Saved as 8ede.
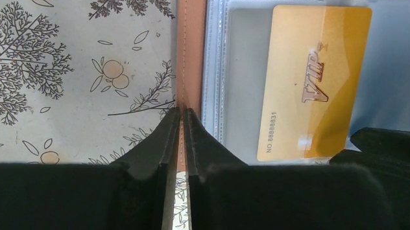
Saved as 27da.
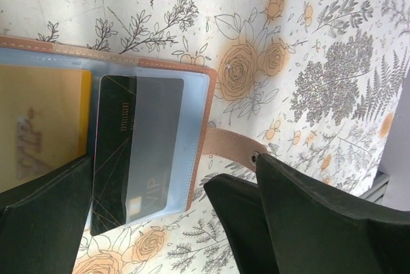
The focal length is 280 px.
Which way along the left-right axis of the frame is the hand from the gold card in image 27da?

right

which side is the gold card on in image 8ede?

right

